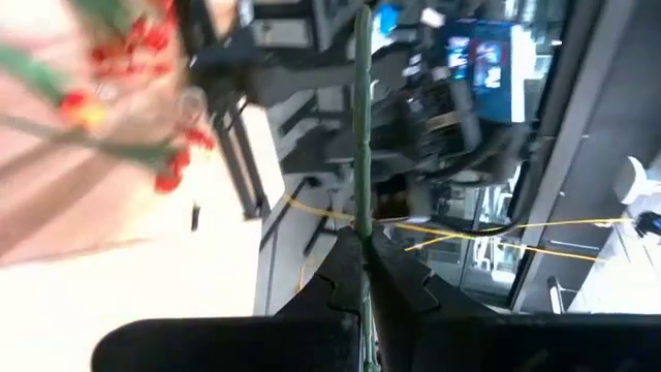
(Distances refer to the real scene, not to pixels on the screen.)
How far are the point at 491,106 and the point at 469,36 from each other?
380 mm

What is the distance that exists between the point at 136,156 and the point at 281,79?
0.867 feet

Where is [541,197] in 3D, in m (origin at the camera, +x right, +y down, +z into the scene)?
(2.274, 0.133, 3.695)

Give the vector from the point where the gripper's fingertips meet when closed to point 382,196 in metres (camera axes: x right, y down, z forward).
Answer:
(0.034, -0.008, 0.217)

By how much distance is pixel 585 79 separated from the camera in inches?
113.43

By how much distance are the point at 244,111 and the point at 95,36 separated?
32.9cm

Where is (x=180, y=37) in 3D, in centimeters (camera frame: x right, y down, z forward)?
(-26.9, -25.4, 56.8)

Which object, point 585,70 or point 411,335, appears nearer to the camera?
point 411,335

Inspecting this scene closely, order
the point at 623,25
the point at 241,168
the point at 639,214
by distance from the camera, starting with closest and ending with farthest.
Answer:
the point at 241,168, the point at 623,25, the point at 639,214

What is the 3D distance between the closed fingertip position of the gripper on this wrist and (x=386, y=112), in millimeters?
189

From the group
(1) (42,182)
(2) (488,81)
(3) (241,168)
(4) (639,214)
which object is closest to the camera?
(1) (42,182)

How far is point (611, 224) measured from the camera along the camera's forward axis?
360.2cm

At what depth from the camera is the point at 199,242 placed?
46.1cm

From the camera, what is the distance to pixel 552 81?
9.809ft

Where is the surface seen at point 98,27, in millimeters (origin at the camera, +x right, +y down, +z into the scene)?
(-317, -211, 439)

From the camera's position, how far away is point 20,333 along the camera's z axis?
272 mm

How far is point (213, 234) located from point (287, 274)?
8.670 feet

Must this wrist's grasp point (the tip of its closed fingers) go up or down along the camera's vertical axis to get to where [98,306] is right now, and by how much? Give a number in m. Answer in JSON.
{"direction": "down", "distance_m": 0.102}

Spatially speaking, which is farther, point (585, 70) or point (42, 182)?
point (585, 70)

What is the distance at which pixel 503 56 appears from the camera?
116.6 cm

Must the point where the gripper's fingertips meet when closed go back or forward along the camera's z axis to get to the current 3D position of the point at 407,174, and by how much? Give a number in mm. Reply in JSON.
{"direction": "forward", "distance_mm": 201}

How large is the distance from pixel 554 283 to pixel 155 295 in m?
3.740

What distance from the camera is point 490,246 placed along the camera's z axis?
4.571m

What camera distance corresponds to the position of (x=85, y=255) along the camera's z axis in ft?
1.026

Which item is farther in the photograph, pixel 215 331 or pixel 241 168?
pixel 241 168

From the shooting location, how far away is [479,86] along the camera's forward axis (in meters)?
1.089

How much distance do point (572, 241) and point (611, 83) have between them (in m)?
1.927
